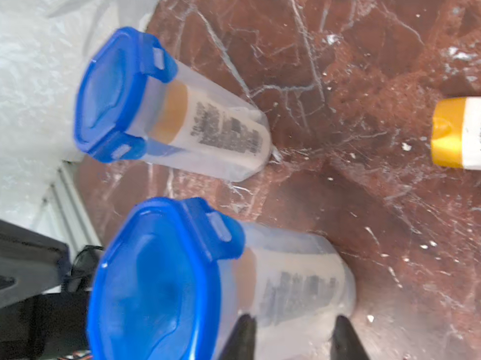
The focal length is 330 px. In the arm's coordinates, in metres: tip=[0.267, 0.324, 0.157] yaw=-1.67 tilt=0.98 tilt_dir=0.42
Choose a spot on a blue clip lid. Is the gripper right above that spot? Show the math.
Blue clip lid: at (131, 59)
Going straight down, the gripper lands at: (431, 296)
Gap right in the picture: about -0.129 m
Gap up in the picture: about 0.131 m
Picture right, in the arm's axes = (cos(yaw), sin(yaw)) = (cos(-1.67), sin(-1.67)) = (-0.099, -0.995)
Picture up, in the arm's axes = (-sin(yaw), cos(yaw)) = (0.995, -0.099)
Move = gap right * picture right + gap up * picture up = -0.129 * (-0.099, -0.995) + 0.131 * (0.995, -0.099) = (0.143, 0.115) m
New position = tip + move = (0.267, 0.324) + (0.143, 0.115) = (0.410, 0.439) m
Distance to move = sqrt(0.143^2 + 0.115^2) = 0.184 m
Lined up (within 0.02 m)? 0.184 >= 0.02, so no
